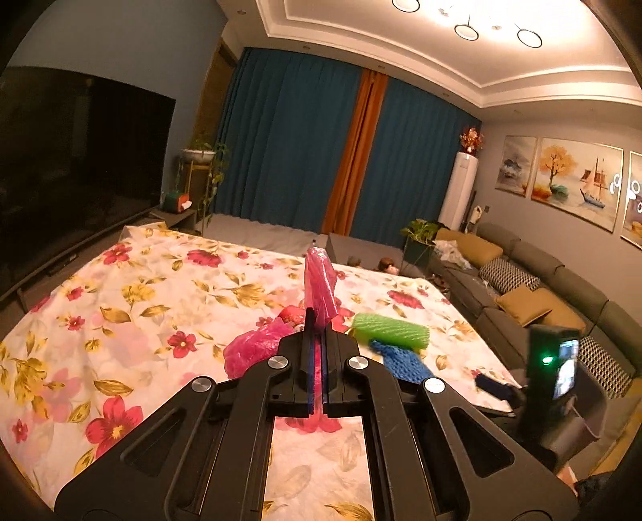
Pixel (x=210, y=72) has a depth from the camera of 1.9m.
In this image, pixel (x=389, y=162) is behind pixel (x=344, y=441) by roughly 2.8m.
Pixel (x=283, y=281) sits 0.4m from the camera.
The range from the camera to pixel (x=336, y=135) is 2.9m.
Pixel (x=395, y=93) is at a depth of 2.7m.
